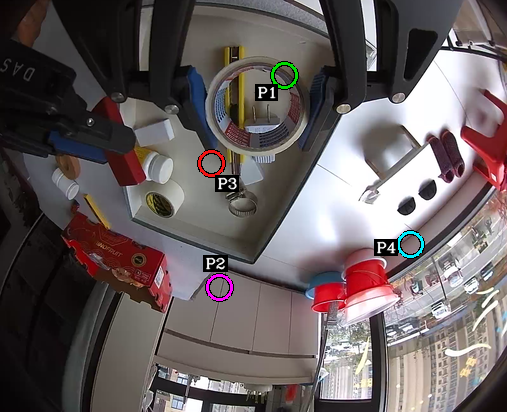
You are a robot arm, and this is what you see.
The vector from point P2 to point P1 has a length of 1.331 meters.
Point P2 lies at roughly 1.190 meters from the camera.
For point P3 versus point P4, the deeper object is point P4.
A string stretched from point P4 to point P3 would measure 1.369 meters.
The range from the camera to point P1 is 0.077 meters.
